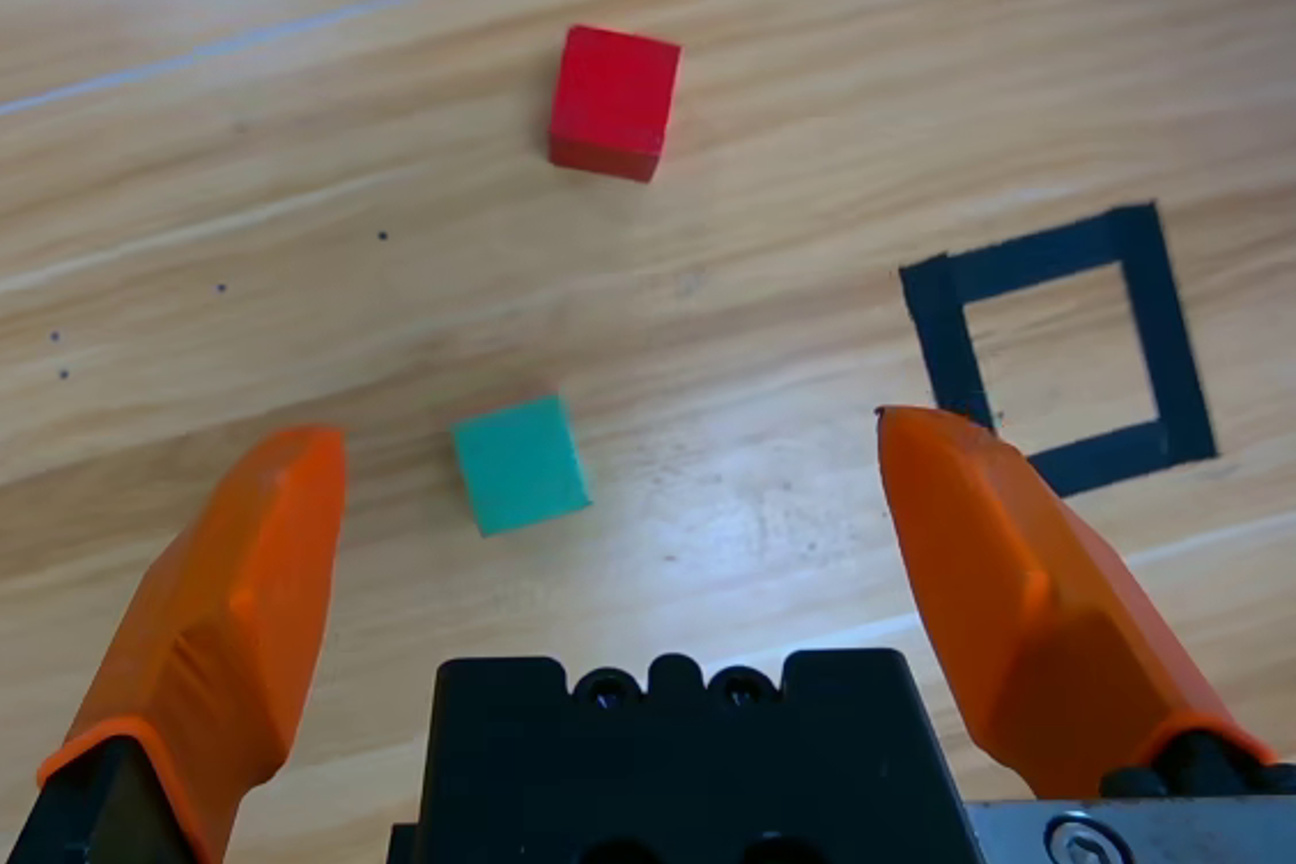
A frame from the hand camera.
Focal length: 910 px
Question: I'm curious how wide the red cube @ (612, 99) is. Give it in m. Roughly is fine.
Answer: Around 0.04 meters

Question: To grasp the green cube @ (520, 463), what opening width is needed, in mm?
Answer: Around 40 millimeters

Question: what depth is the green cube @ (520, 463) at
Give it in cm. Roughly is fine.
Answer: Around 31 centimeters

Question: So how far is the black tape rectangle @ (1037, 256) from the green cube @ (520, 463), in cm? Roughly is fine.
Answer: Around 22 centimeters

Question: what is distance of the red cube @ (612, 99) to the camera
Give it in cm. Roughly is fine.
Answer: Around 31 centimeters

